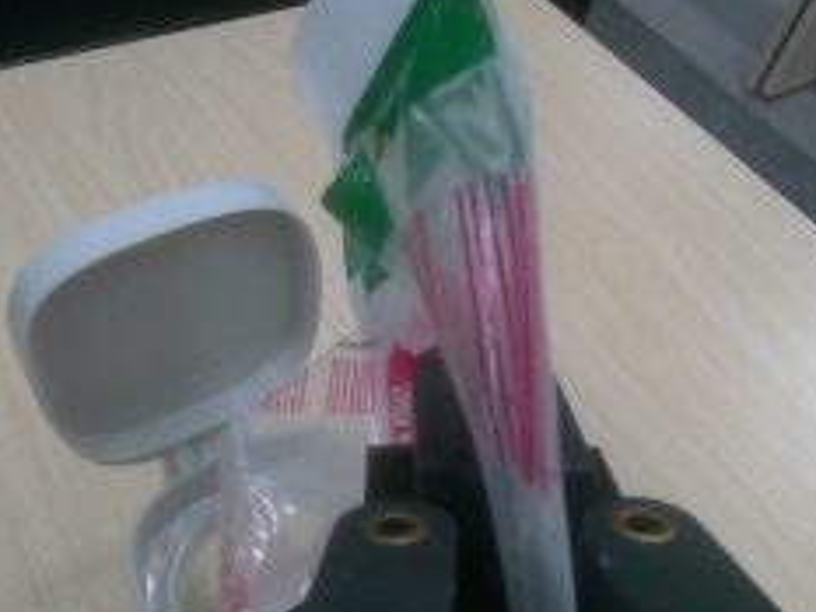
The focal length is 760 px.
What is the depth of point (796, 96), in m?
1.56
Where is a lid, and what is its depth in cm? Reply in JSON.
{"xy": [169, 299], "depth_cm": 17.8}
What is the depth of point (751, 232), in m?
0.45
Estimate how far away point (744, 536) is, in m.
0.34
